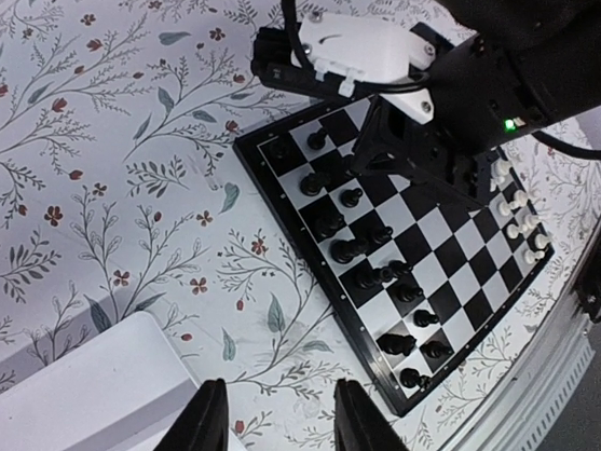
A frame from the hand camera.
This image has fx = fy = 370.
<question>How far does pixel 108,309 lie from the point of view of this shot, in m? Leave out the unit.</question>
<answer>0.254</answer>
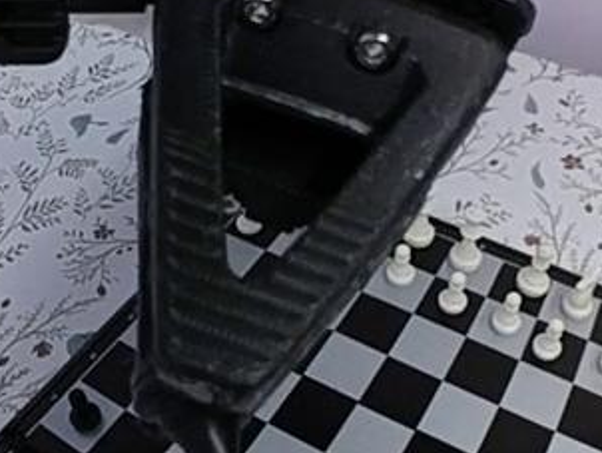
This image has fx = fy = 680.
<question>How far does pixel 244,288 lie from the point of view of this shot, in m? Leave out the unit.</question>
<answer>0.092</answer>
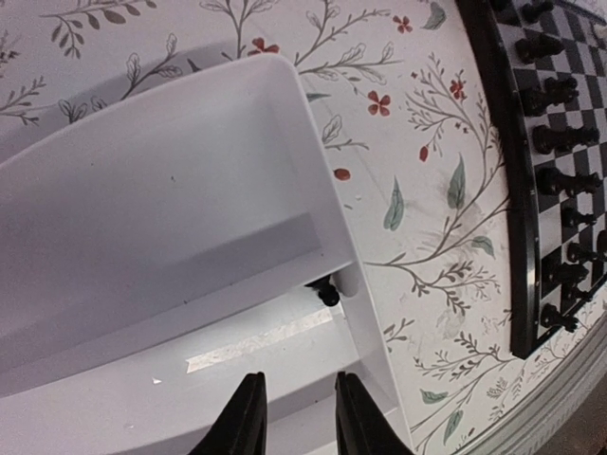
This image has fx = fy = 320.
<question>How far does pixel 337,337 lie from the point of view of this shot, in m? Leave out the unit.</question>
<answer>0.154</answer>
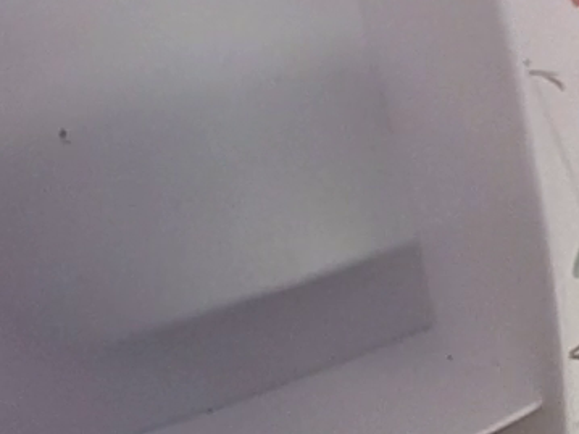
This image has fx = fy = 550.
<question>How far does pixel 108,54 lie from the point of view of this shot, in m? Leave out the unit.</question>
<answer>0.078</answer>
